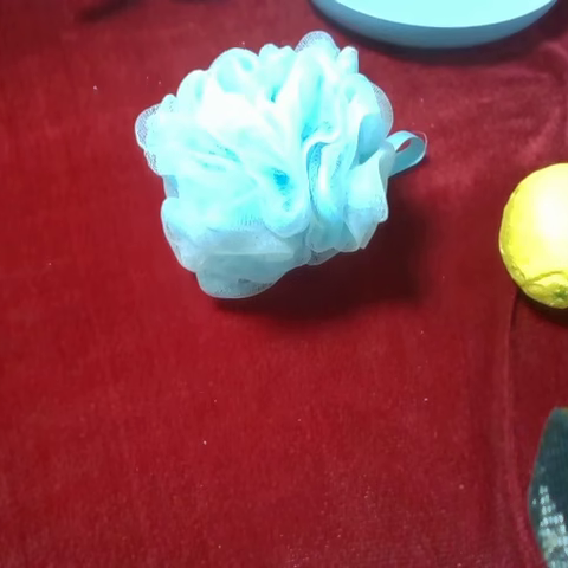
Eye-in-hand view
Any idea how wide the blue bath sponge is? 12.6 centimetres
